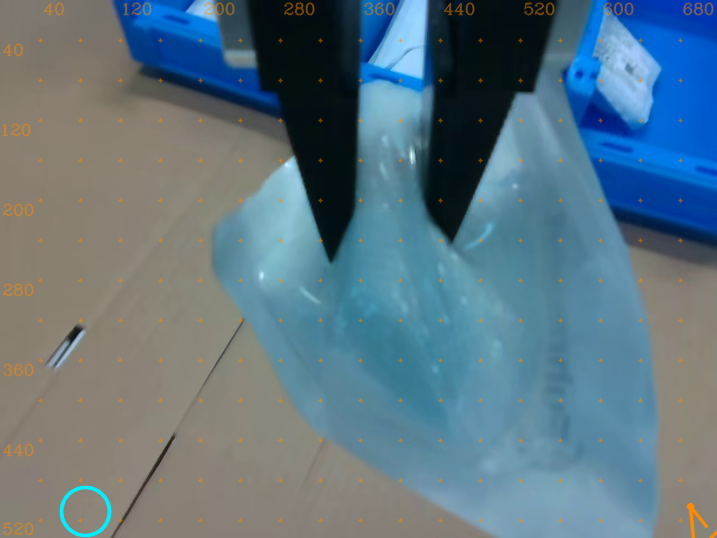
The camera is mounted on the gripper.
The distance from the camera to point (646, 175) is 434 millimetres.
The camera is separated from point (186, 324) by 401 millimetres.
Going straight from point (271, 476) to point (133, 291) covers 143 millimetres.
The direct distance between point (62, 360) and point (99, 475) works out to 73 millimetres.
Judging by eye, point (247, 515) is 335 millimetres from the camera.
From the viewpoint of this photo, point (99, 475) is 342 millimetres away.
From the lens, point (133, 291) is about 412 millimetres away.
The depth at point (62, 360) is 380 millimetres.
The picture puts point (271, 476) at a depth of 348 millimetres.
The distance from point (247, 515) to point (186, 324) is 118 millimetres.
